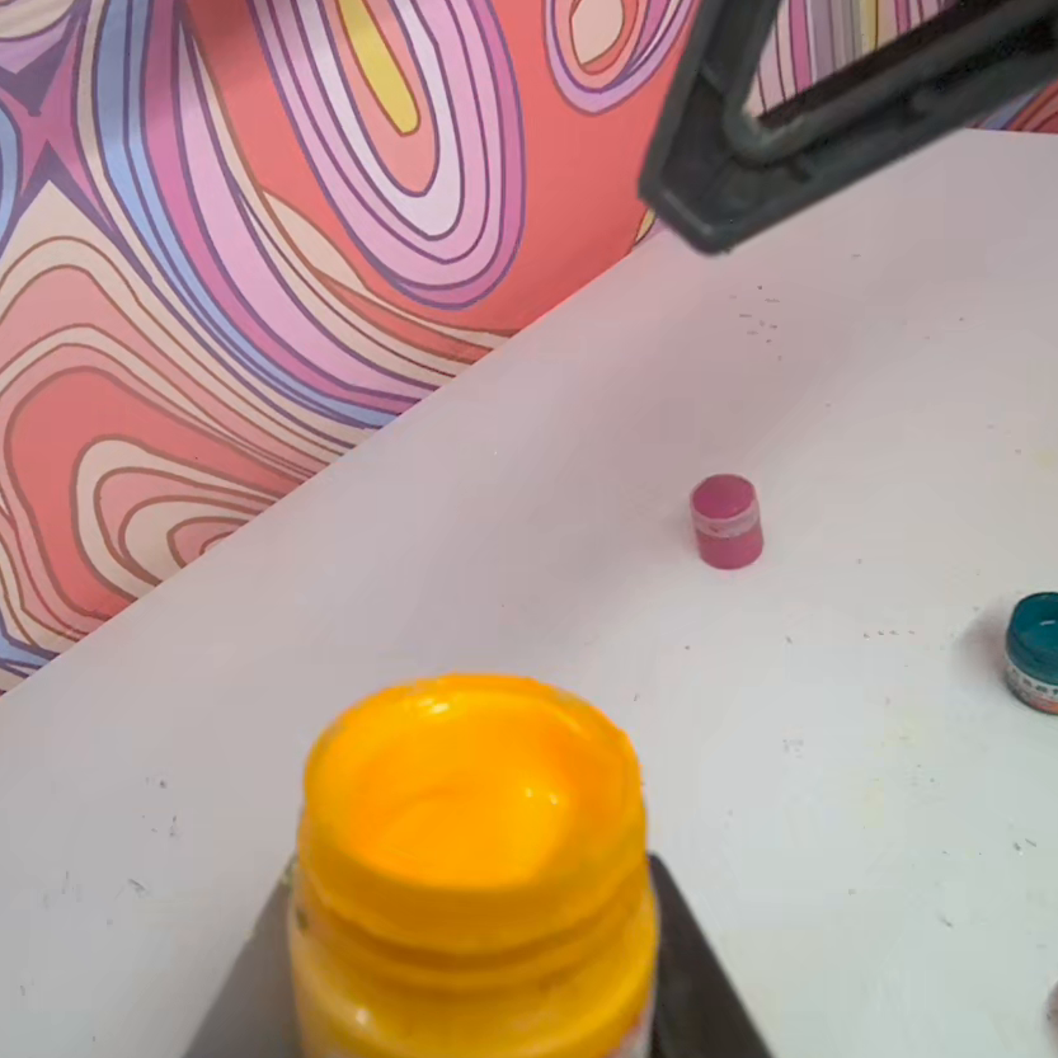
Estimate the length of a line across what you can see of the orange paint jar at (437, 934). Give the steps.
Actual size ≈ 3.1 cm
Edge pixels: (288, 934), (657, 934)
Size in the image = 657 − 288 = 369 px
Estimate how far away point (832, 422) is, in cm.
50.4
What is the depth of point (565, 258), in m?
0.741
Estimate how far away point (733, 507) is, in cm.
43.1
